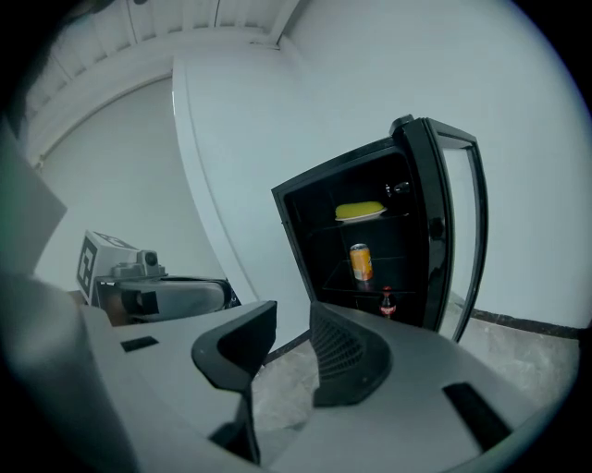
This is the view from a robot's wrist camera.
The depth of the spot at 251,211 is 76.5 centimetres.
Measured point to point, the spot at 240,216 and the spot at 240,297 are 46.7 centimetres apart.
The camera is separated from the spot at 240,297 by 74.8 centimetres.
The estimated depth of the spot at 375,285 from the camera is 41.5 centimetres.
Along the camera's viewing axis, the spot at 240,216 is 74.2 centimetres out.
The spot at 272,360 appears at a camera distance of 83.7 centimetres.
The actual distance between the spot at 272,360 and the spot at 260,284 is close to 65.9 centimetres.
